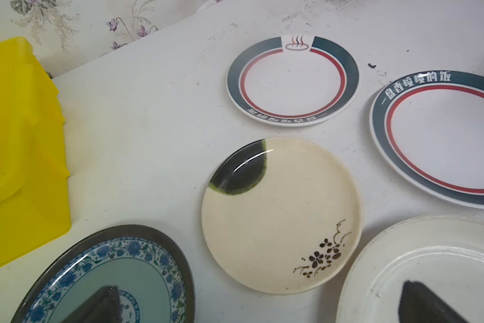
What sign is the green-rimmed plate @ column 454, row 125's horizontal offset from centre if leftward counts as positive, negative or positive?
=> Negative.
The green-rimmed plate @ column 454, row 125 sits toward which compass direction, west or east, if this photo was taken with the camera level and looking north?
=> East.
